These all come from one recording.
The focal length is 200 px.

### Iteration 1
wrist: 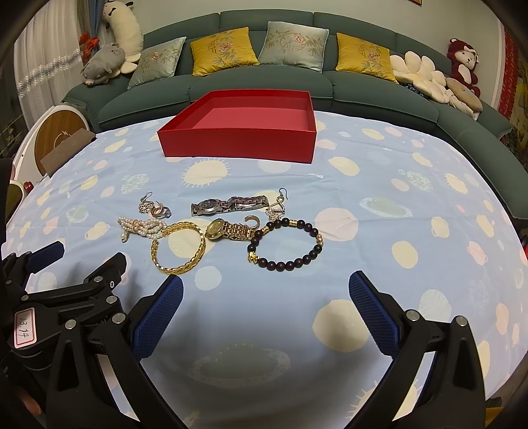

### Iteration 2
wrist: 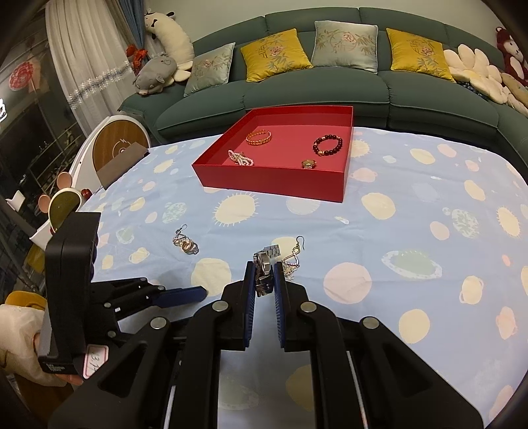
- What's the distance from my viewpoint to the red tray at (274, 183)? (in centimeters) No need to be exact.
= 28
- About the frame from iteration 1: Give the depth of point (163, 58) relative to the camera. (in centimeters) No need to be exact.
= 96
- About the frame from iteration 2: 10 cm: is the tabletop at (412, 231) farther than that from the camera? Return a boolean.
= True
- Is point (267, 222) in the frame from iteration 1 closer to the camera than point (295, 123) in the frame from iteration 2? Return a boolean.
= True
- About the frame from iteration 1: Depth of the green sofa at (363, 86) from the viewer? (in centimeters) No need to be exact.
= 79
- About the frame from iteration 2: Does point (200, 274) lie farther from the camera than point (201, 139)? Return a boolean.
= False
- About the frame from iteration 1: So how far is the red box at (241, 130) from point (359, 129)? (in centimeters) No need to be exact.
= 27
